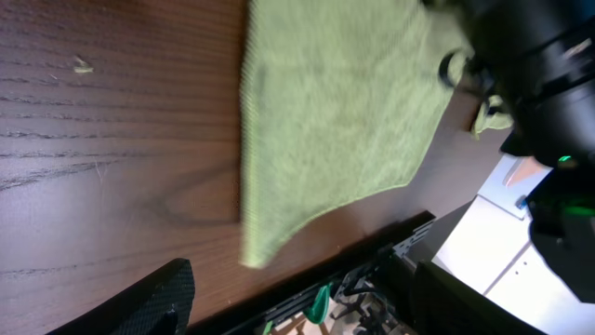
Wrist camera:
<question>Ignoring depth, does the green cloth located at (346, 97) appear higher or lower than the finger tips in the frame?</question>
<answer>higher</answer>
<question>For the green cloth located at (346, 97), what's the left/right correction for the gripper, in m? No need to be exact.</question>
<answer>0.04 right</answer>
